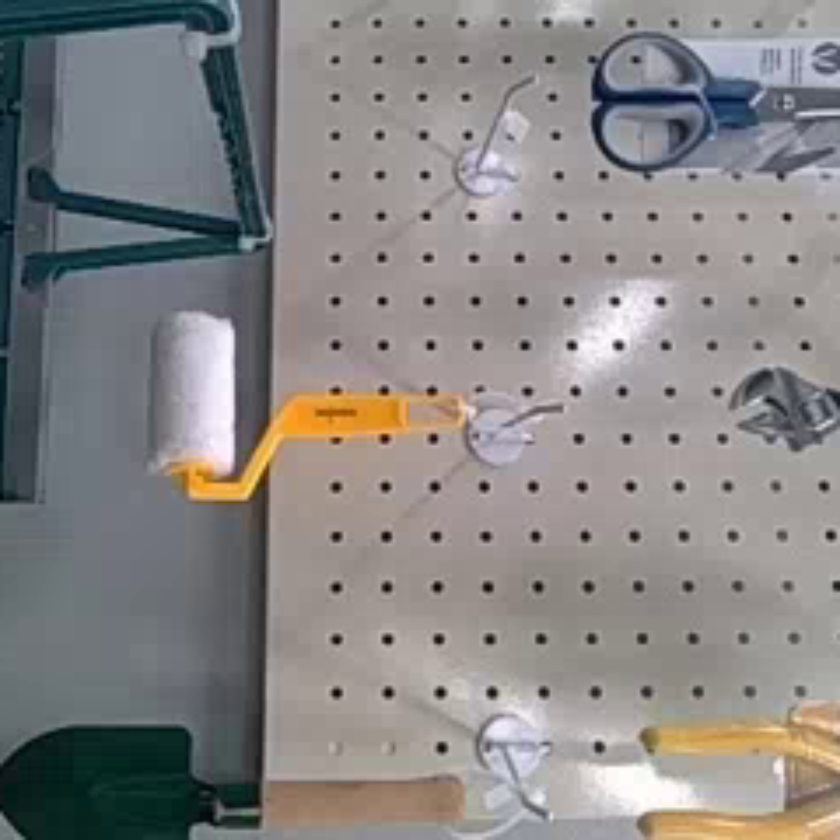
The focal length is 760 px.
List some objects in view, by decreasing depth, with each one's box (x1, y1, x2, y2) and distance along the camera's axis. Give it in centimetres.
white wall hook: [455, 74, 539, 200]; 49.0 cm
yellow paint roller: [150, 312, 469, 500]; 37.3 cm

